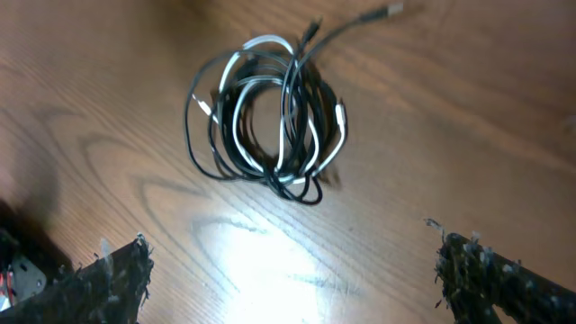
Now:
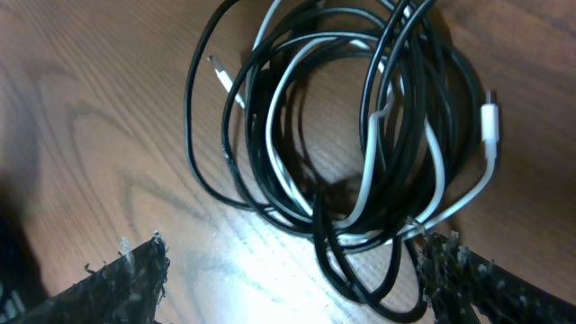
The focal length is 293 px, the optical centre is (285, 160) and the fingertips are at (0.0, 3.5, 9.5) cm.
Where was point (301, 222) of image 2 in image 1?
[258, 176]
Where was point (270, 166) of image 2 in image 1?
[238, 152]
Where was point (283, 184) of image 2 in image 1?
[247, 160]
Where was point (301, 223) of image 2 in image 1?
[258, 177]
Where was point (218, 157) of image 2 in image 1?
[203, 154]
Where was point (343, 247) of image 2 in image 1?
[280, 183]
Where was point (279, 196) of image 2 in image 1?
[245, 167]
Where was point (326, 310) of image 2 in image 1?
[279, 226]
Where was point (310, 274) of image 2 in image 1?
[268, 209]
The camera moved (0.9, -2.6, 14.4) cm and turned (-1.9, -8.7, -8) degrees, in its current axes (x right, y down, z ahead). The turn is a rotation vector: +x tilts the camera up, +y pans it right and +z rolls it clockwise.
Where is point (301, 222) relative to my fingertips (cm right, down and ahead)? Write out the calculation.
In image 1: (258, 176)
Lens distortion: small
With the camera's turn undone = (258, 176) rotated by (1.9, 8.7, 8) degrees = (301, 165)
Parallax in y = 165 − 222 = -57 px
Pixels from centre = 165 − 160 = 5 px
Depth = (focal length × move down − pixels from centre × move ahead) ÷ parallax = (293 × (-2.6) − 5 × 14.4) ÷ (-57) = (-761.8 − 72) ÷ (-57) = -833.8 ÷ (-57) = 14.6 cm
Right of the camera = (x − centre x) × depth ÷ focal length = (301 − 285) × 14.6 ÷ 293 = 0.8 cm
Down from the camera = (y − centre y) × depth ÷ focal length = (222 − 160) × 14.6 ÷ 293 = 3.1 cm
From the fingertips = (right, down, depth) − fingertips = (0.8, 3.1, 14.6) − (0.0, 3.5, 9.5) = (0.8, -0.4, 5.1) cm
Would the fingertips close on that exact spot? no
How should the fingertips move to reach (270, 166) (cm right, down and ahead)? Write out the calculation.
In image 1: (238, 152)
Lens distortion: small
With the camera's turn undone = (238, 152) rotated by (1.9, 8.7, 8) degrees = (285, 139)
Parallax in y = 139 − 166 = -27 px
Pixels from centre = 139 − 160 = -21 px
Depth = (focal length × move down − pixels from centre × move ahead) ÷ parallax = (293 × (-2.6) − (-21) × 14.4) ÷ (-27) = (-761.8 − (-302.4)) ÷ (-27) = -459.4 ÷ (-27) = 17.0 cm
Right of the camera = (x − centre x) × depth ÷ focal length = (270 − 285) × 17.0 ÷ 293 = -0.9 cm
Down from the camera = (y − centre y) × depth ÷ focal length = (166 − 160) × 17.0 ÷ 293 = 0.3 cm
From the fingertips = (right, down, depth) − fingertips = (-0.9, 0.3, 17.0) − (0.0, 3.5, 9.5) = (-0.9, -3.2, 7.5) cm
Would the fingertips close on that exact spot? no
